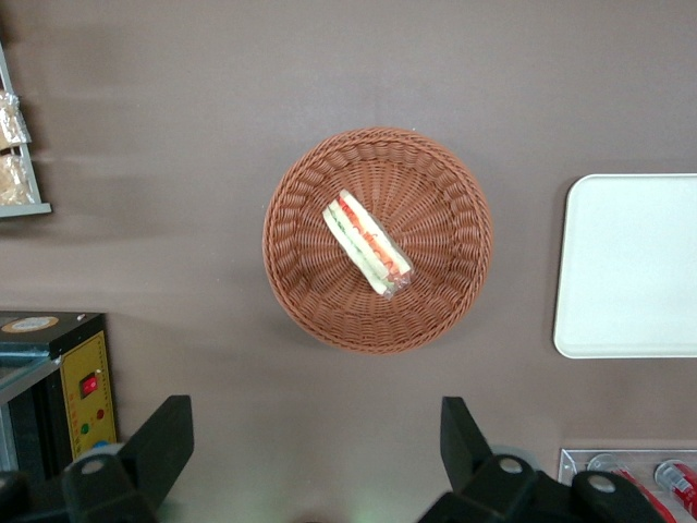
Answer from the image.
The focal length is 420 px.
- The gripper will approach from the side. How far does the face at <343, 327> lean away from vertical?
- 34°.
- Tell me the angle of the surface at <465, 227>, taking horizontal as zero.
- 59°.
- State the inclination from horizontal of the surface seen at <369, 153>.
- 62°.
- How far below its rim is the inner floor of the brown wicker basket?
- 4.5 centimetres.
